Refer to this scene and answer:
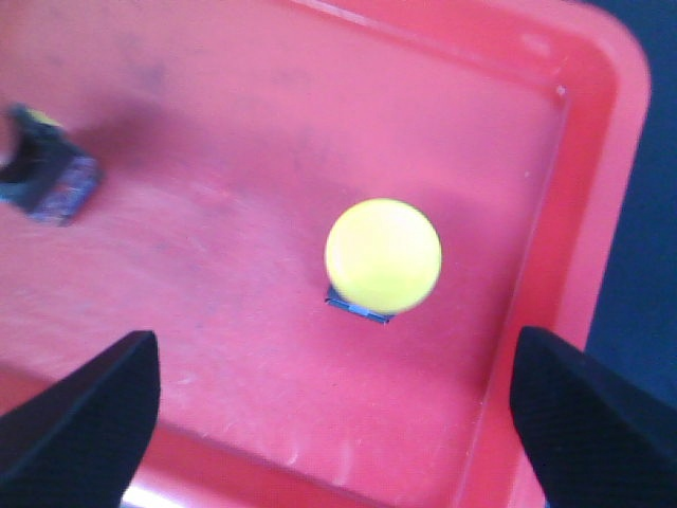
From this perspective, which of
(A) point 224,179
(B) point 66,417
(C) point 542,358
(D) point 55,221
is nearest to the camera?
(B) point 66,417

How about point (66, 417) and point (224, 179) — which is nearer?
point (66, 417)

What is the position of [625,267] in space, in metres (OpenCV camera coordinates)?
(0.140, 0.014, 0.261)

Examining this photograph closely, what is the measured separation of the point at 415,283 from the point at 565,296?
0.282ft

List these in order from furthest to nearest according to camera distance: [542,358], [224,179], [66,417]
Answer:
[224,179]
[542,358]
[66,417]

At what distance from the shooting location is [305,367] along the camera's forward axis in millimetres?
243

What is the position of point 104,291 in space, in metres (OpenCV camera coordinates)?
(-0.110, 0.024, 0.246)

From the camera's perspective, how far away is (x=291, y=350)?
0.802 ft

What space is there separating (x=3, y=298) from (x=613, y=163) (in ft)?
0.935

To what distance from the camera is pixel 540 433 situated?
9.7 centimetres

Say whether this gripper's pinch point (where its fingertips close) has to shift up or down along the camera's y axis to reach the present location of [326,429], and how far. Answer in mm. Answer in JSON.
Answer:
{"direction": "down", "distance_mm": 56}

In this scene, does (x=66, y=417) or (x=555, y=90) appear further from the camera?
(x=555, y=90)

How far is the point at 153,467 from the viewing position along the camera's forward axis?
8.38 inches

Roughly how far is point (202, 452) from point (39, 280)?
110 millimetres

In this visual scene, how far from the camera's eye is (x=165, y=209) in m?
0.254

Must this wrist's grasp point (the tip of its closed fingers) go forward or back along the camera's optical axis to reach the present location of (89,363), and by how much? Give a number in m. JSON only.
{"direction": "back", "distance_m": 0.024}

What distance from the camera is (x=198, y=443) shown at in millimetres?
235

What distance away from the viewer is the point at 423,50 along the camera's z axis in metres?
0.273

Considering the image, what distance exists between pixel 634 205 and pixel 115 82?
269mm

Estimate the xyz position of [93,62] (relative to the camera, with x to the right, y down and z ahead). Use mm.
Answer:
(-126, -90, 267)

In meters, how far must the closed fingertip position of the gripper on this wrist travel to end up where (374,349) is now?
0.129

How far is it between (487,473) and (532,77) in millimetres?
191

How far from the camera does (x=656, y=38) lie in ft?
0.931

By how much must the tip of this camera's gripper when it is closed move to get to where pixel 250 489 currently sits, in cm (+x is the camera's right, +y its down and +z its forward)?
(-3.8, 7.4, 9.9)

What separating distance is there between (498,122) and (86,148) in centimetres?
20.7

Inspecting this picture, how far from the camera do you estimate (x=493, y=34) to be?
0.832 ft

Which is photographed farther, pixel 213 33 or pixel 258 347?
pixel 213 33
